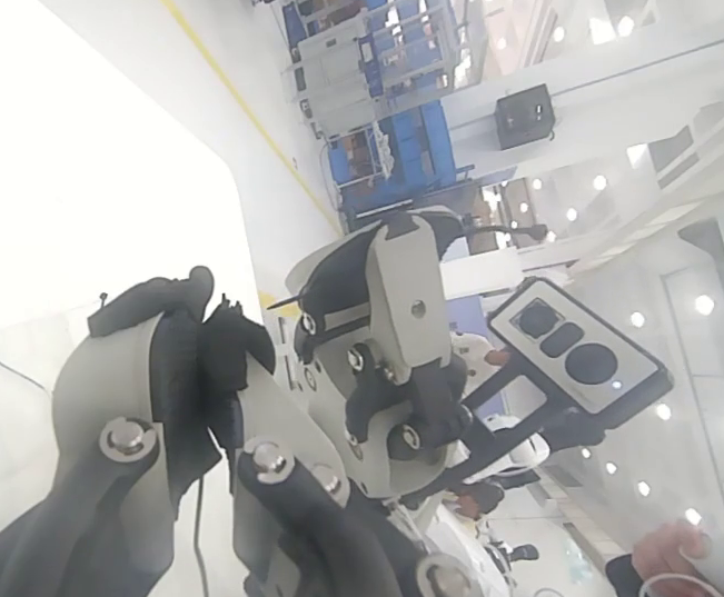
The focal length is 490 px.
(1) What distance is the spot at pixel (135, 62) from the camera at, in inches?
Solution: 78.5
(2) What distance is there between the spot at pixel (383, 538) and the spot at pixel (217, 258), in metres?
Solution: 0.639
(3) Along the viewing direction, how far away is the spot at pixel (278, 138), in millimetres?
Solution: 4284
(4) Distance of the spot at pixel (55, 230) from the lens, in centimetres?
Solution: 34.4
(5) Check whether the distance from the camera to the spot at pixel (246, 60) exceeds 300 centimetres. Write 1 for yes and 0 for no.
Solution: 1
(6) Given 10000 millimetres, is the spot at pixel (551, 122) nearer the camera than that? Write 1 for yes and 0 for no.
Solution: 1
